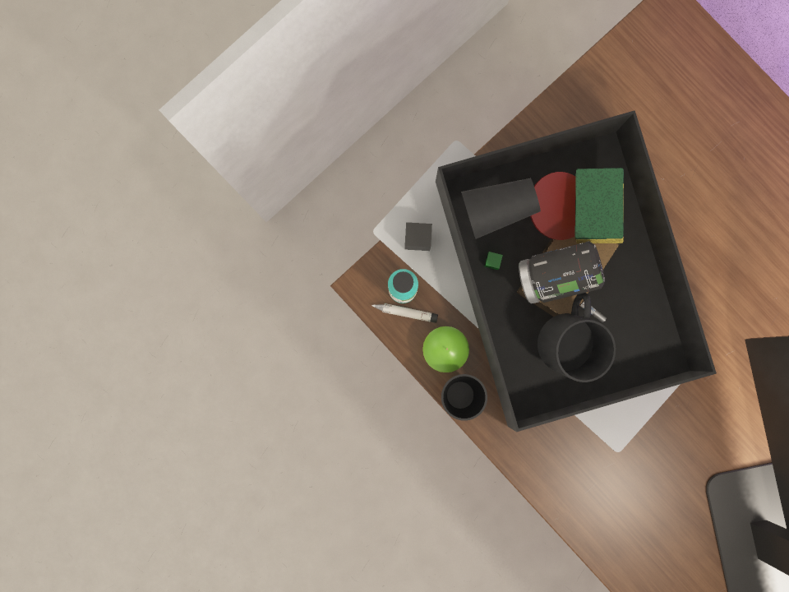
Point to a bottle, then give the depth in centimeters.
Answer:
[403,285], 144.2 centimeters

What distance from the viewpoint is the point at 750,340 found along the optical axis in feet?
4.803

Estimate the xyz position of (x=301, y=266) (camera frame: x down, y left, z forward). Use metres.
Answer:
(-0.068, 0.217, 2.349)

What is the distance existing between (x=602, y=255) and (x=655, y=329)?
157 millimetres

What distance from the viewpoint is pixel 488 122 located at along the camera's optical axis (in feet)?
7.772

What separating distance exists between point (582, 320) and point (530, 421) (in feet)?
0.589

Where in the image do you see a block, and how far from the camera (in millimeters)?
[417, 236], 1535 millimeters

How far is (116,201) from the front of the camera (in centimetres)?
236.2

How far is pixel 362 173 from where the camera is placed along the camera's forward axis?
2363 mm

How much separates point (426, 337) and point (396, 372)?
0.799m

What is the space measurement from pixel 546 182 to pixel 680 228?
0.819ft

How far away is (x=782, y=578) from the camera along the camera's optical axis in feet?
5.062

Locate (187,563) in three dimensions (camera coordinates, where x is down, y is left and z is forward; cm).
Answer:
(61.1, 47.2, 230.7)

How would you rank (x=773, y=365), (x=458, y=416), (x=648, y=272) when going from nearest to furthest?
(x=773, y=365) → (x=458, y=416) → (x=648, y=272)

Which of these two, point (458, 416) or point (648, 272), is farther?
point (648, 272)

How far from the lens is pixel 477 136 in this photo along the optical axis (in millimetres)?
2367

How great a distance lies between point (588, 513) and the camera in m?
1.561

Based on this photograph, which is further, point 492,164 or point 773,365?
point 492,164

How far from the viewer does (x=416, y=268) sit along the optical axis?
1.585 metres
